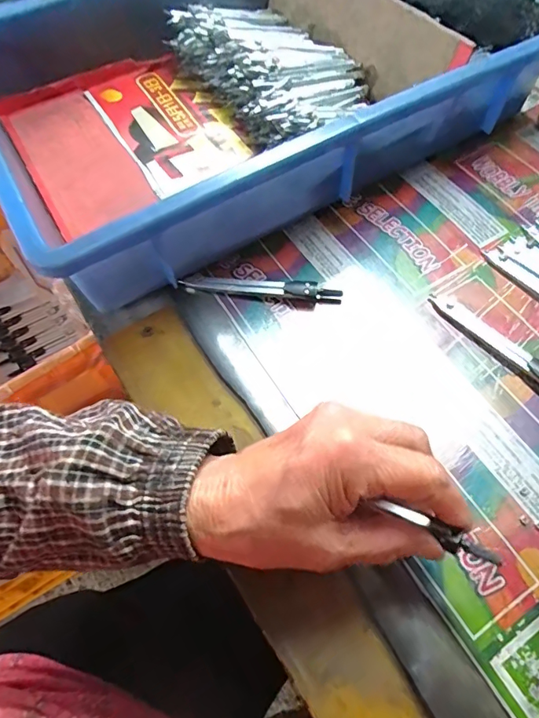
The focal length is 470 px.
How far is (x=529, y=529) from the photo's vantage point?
0.827ft

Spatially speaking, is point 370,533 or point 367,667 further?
point 367,667

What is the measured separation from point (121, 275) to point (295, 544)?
0.645 feet

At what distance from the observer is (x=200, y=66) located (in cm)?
43.3

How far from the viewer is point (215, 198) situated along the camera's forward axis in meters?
0.28

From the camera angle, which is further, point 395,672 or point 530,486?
point 530,486

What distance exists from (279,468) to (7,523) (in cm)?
13.9

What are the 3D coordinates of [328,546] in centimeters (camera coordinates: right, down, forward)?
(2.5, 7.9, 19.5)

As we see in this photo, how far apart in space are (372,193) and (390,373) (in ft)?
0.53

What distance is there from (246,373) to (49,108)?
0.33m

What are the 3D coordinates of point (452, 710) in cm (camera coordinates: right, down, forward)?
(8.4, 16.3, 21.2)

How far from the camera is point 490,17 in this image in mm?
407

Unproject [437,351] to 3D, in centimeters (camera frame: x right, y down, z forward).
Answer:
(11.2, -0.4, 30.8)

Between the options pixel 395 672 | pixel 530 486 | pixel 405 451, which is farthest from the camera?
pixel 530 486

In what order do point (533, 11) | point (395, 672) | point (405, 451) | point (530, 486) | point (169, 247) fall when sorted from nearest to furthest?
point (405, 451) < point (395, 672) < point (530, 486) < point (169, 247) < point (533, 11)

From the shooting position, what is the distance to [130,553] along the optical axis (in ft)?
0.68

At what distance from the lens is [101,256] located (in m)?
0.27

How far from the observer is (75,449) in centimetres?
20.7

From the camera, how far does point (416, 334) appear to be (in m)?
0.32

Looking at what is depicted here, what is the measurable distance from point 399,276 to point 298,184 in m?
0.10

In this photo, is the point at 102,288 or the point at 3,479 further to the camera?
the point at 102,288

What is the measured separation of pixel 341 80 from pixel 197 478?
14.07 inches

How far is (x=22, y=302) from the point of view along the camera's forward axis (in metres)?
0.73
